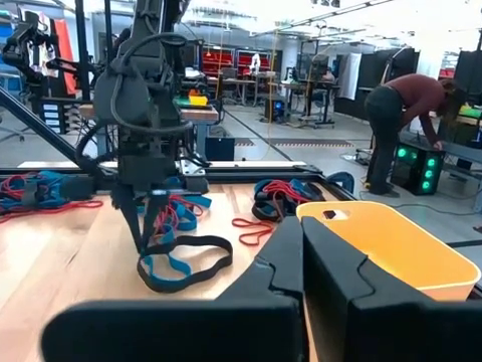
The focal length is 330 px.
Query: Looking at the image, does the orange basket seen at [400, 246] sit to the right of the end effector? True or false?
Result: true
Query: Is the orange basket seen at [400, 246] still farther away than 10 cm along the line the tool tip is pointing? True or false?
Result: true
